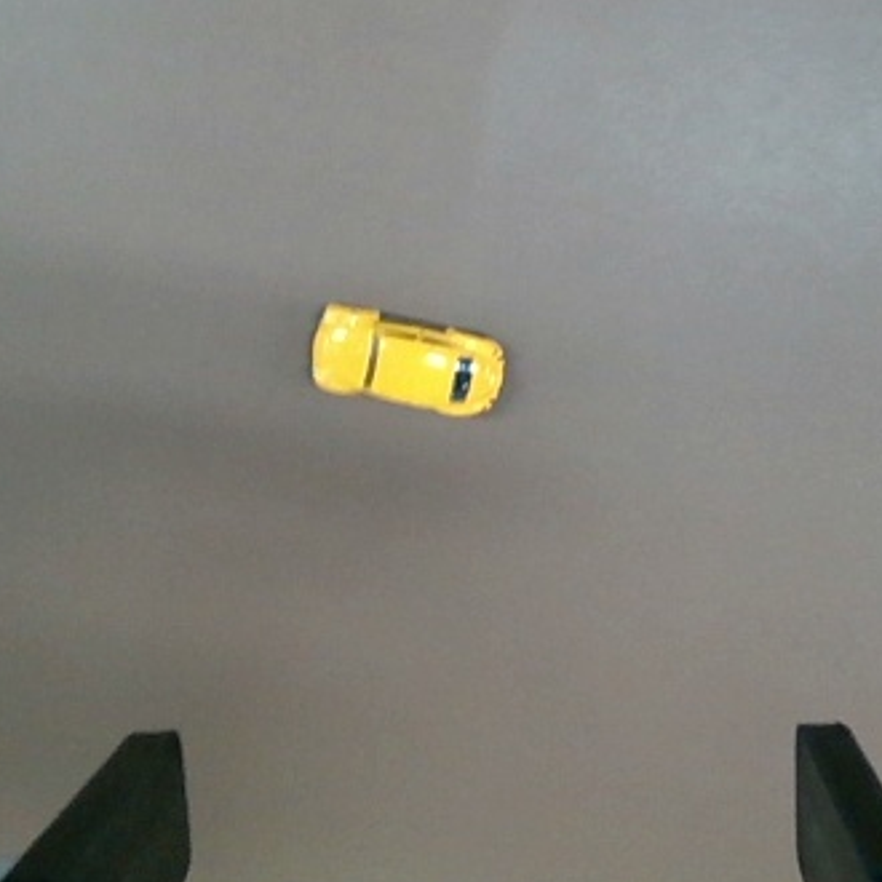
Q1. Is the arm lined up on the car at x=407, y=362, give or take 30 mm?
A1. No

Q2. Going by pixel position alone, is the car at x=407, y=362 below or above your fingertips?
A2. Above

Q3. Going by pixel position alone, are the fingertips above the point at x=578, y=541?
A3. No

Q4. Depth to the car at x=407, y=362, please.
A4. 547 mm

